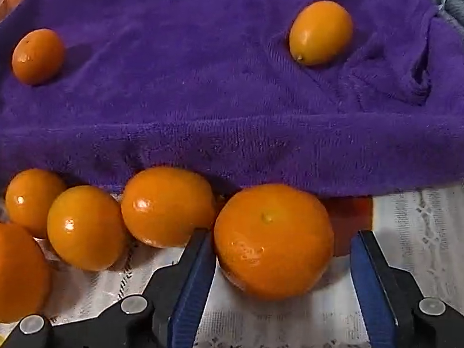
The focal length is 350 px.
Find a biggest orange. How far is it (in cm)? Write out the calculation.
Location: (273, 240)
Edges: (218, 253), (332, 229)
Span in pixels = √((332 - 218)² + (253 - 229)²) = 116 px
Real span ≈ 3.7 cm
Depth = focal length × real span / span in pixels = 350 × 3.7 / 116 = 11.2 cm
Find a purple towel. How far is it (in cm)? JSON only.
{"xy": [190, 85], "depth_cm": 18.9}
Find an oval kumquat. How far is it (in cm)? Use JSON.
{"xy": [321, 32], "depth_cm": 17.7}
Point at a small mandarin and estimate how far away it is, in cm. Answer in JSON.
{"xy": [38, 57], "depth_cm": 18.8}
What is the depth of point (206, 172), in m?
0.131
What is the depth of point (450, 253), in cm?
12.4
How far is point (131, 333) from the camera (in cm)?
6.6
